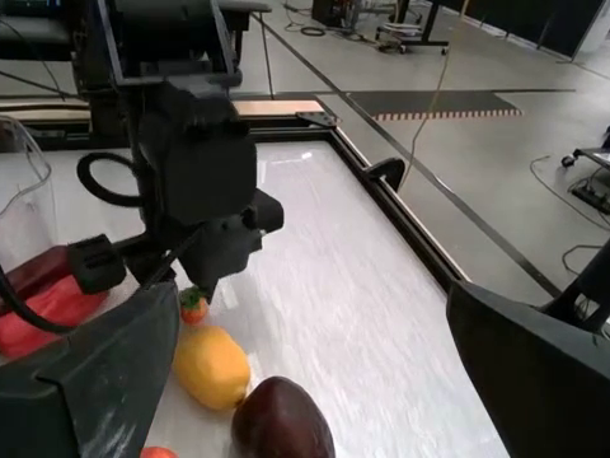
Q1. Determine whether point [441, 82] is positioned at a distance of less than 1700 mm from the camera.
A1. No.

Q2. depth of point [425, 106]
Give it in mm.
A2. About 3423 mm.

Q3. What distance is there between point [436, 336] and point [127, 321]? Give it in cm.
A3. About 40.3 cm.

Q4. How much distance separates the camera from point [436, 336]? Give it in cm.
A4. About 43.2 cm.

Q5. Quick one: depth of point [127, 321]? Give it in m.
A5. About 0.078 m.

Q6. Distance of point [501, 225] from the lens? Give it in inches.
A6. About 88.5 in.

